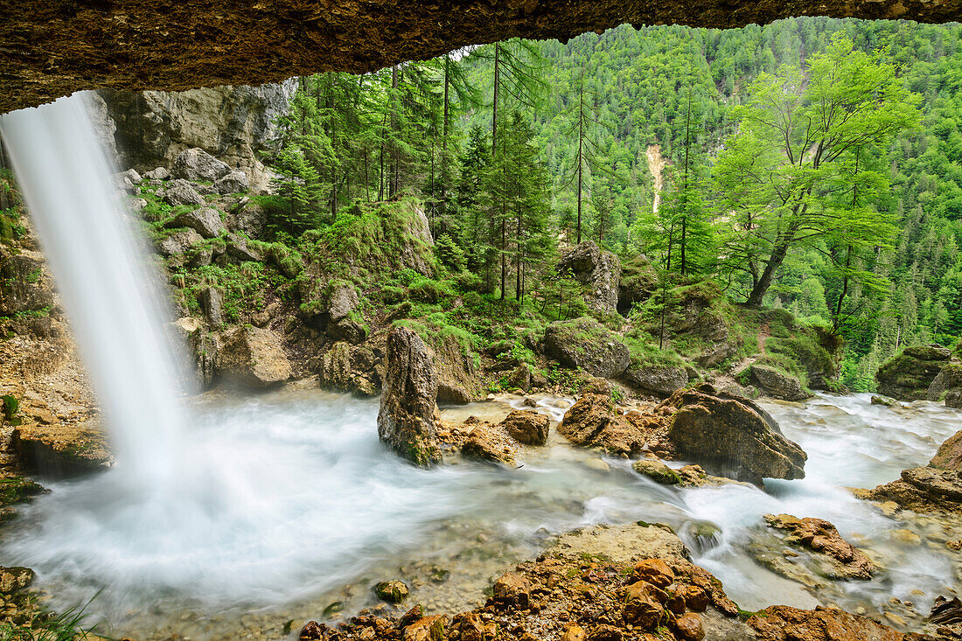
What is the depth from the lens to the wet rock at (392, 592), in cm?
391.0
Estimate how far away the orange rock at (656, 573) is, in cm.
358.4
